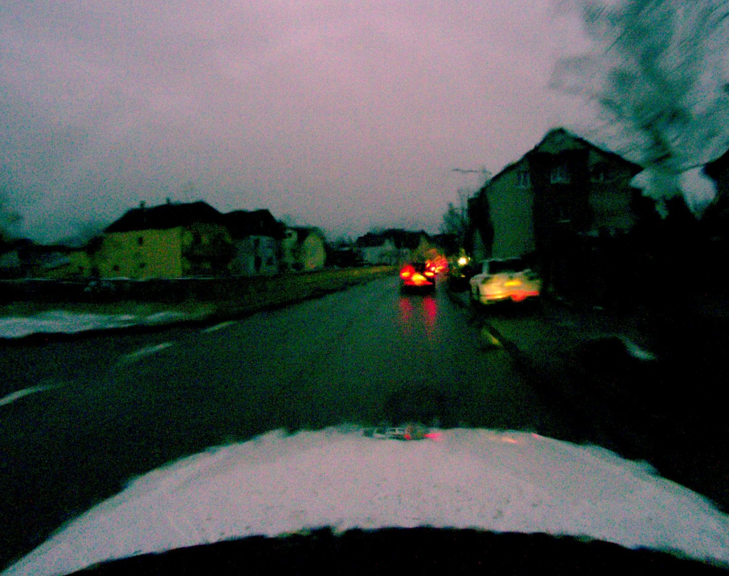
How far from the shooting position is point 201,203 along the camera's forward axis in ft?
183

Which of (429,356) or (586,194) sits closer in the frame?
(586,194)

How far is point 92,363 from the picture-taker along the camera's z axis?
727 cm

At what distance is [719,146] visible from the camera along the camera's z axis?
421 cm

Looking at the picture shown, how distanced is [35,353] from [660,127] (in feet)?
32.9

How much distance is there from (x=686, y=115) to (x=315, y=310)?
11.5 m

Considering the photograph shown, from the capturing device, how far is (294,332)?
32.5 feet

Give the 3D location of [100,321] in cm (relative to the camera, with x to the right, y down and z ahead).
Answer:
(-651, 81, 1145)

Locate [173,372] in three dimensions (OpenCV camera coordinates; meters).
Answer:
(-2.70, 1.19, 6.54)

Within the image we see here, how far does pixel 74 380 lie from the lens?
6.20 m

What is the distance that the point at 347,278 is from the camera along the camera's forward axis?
33772mm

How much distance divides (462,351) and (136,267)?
179ft

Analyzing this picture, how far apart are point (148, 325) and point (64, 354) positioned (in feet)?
9.17

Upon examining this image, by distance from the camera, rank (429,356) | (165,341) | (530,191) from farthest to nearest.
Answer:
(530,191) > (165,341) > (429,356)

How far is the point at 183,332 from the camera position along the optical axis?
400 inches

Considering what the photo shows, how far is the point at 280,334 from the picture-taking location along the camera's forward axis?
32.0 feet

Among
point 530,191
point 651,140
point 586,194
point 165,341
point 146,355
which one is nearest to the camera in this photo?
point 651,140

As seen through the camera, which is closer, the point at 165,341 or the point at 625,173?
the point at 625,173

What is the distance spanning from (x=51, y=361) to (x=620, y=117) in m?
8.71

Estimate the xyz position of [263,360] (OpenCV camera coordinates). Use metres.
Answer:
(-1.61, 1.13, 7.28)

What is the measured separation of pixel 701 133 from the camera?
4.10 m

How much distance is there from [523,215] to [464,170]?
5.49 m

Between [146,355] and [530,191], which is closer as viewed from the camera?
[146,355]
